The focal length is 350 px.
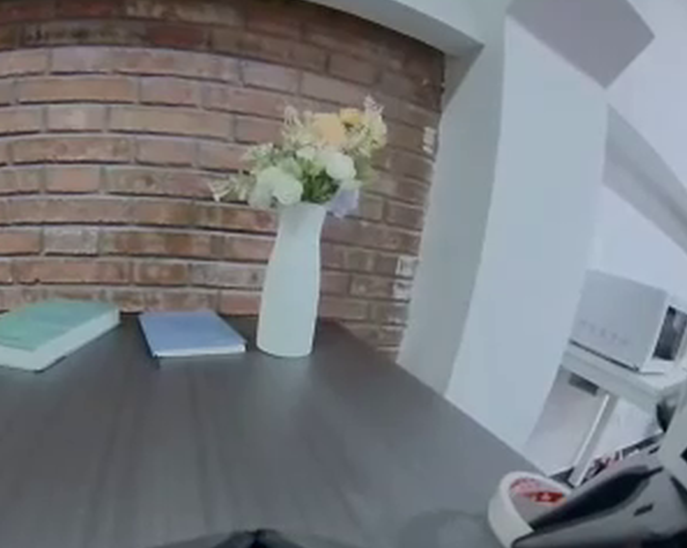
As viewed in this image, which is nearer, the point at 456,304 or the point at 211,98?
the point at 211,98

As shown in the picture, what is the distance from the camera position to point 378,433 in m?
0.357

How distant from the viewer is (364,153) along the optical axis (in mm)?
531

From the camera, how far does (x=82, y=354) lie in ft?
1.271

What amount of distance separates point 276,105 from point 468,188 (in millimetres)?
430

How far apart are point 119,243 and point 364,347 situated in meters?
0.513

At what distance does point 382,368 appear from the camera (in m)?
0.565

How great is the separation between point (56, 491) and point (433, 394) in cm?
47.7

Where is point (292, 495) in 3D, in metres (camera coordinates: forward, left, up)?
(0.232, 0.033, -0.170)

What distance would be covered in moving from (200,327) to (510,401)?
78.4 cm

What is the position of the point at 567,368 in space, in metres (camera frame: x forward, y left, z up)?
(1.083, -0.747, -0.268)

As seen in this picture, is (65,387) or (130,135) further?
(130,135)

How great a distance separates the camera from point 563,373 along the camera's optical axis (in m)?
1.241

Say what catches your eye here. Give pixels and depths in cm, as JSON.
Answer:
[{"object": "tape roll", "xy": [528, 507], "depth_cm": 24.9}]

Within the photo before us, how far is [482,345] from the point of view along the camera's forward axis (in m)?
0.778

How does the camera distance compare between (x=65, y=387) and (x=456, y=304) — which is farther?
(x=456, y=304)

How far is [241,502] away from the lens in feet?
0.690

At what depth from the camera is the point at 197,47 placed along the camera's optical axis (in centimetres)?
61.4
